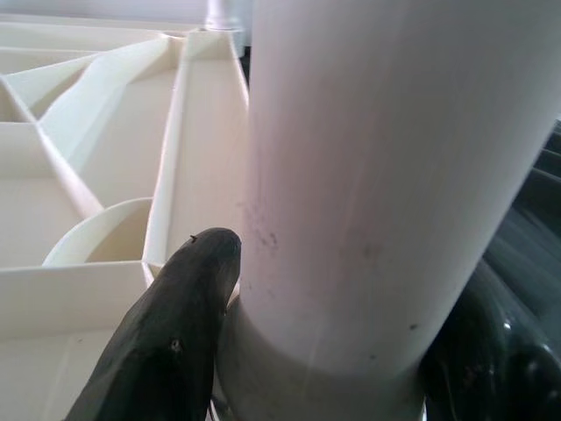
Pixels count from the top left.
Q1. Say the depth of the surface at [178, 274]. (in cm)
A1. 6.7 cm

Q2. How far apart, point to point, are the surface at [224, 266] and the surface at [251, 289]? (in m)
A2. 0.012 m

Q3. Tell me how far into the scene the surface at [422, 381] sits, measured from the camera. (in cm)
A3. 6.4 cm

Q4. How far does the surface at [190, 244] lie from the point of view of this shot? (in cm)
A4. 7.9 cm

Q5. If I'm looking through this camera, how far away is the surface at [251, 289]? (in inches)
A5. 2.5 in

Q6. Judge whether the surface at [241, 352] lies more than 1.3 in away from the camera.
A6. Yes

